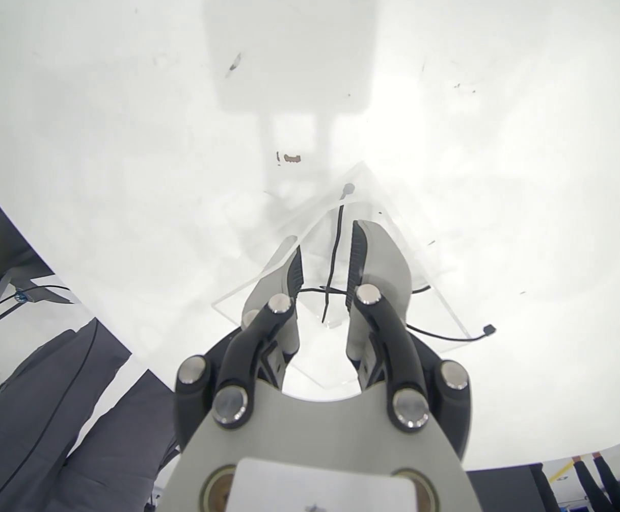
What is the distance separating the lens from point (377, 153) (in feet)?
0.349

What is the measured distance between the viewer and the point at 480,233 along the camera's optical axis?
12.5 centimetres

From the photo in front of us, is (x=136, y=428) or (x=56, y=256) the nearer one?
(x=56, y=256)

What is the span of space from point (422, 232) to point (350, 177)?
0.162 ft

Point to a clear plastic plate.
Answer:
[431, 298]

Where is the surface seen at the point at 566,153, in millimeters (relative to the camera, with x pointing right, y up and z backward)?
(116, 46, -97)

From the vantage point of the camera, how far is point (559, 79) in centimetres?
8.2

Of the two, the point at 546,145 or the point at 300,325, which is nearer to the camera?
the point at 546,145

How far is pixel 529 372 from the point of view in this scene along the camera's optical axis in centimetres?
19.4

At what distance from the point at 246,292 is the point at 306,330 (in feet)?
0.173

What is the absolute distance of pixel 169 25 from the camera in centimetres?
8.3

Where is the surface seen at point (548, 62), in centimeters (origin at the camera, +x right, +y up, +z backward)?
(9.3, 7.4, -7.9)

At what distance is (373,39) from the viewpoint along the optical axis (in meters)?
0.082

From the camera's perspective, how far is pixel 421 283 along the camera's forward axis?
14.9 centimetres

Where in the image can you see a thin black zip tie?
(338, 236)

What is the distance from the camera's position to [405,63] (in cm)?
8.5

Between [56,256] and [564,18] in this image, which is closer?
[564,18]

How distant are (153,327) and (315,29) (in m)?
0.233

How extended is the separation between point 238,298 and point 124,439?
646 mm
